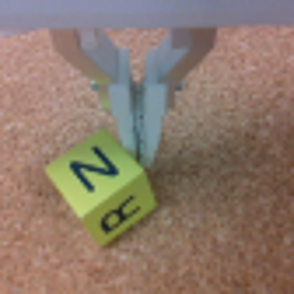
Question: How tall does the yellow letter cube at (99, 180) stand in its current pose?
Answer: 37 mm.

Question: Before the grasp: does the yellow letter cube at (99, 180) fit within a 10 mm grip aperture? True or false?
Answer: False.

